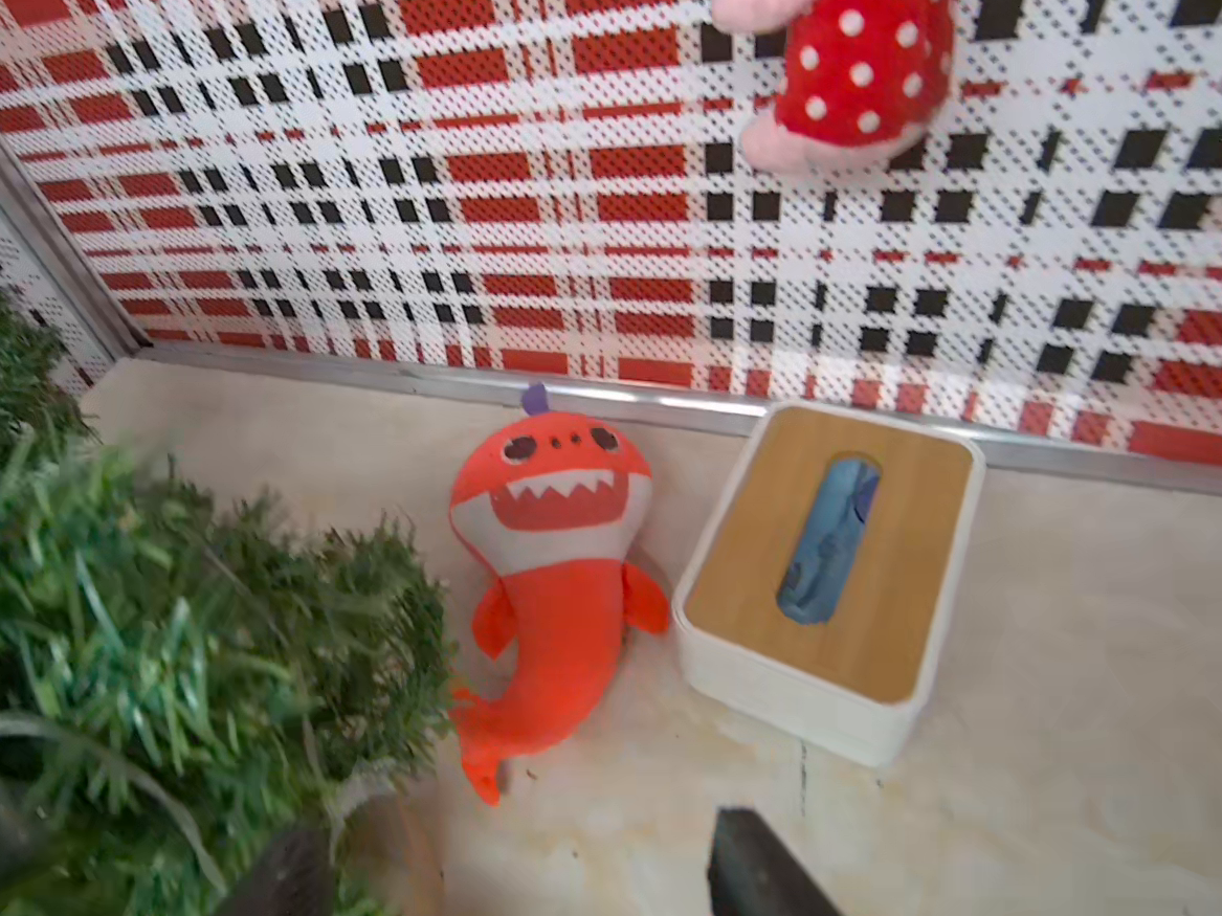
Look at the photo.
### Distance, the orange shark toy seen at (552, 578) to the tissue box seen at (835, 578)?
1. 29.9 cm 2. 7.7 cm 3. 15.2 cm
3

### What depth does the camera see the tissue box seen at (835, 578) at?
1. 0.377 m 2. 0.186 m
1

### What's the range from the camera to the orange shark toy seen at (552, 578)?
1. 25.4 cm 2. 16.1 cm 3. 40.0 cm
3

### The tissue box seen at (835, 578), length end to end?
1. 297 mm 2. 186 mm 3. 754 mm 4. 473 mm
2

